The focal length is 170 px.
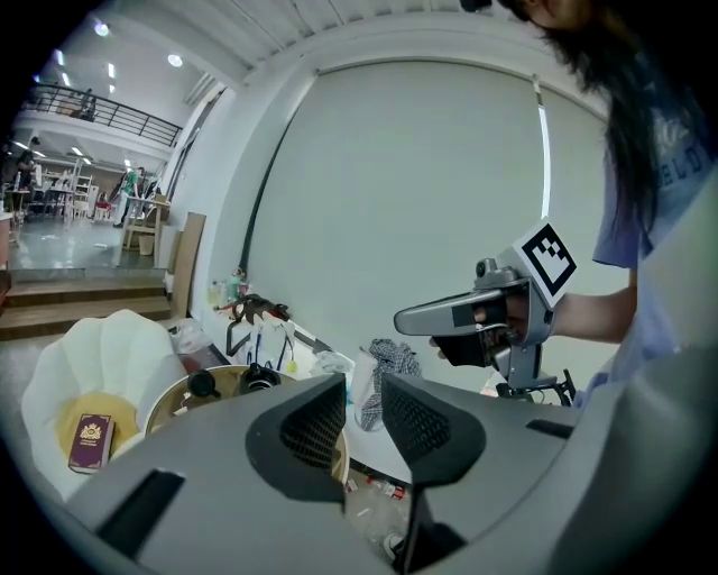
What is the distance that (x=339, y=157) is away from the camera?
0.830m

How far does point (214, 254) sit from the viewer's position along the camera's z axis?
0.963m

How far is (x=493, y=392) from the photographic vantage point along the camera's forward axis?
1.863 ft

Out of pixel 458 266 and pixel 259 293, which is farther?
pixel 259 293

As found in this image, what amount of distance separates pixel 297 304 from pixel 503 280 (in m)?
0.995

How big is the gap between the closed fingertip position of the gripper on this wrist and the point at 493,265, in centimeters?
17.7

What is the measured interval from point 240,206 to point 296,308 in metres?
0.869

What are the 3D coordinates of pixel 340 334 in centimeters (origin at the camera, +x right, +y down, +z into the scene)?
(-11.2, 23.7, 86.5)

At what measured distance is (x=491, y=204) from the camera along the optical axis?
1.872 ft

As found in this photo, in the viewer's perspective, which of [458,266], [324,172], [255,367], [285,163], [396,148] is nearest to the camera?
[255,367]

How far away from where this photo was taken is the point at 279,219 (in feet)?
3.346

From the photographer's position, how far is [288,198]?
0.987 m

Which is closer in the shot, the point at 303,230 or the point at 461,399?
the point at 461,399

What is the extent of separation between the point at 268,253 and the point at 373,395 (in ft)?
3.492

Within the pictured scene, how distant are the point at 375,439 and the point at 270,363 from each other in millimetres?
598

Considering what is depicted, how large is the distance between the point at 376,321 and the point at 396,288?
0.185m

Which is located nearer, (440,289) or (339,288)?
(440,289)

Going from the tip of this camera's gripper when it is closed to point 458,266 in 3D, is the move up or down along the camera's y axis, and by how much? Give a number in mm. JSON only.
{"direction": "up", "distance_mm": 145}

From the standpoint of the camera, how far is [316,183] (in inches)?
35.27

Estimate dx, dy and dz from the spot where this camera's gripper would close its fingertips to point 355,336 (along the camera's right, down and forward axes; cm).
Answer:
(-4.2, 18.5, 72.1)

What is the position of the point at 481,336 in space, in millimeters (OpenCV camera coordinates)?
(137, 55, 168)

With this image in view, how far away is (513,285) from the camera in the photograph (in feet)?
0.414

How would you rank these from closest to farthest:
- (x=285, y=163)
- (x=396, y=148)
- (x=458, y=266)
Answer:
1. (x=458, y=266)
2. (x=396, y=148)
3. (x=285, y=163)

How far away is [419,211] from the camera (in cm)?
68.9

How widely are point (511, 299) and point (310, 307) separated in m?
0.923

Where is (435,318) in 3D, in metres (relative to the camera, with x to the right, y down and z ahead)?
(0.071, 0.028, 0.154)

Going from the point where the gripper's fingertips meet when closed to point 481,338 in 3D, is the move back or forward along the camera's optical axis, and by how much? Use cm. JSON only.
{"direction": "forward", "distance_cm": 5.9}
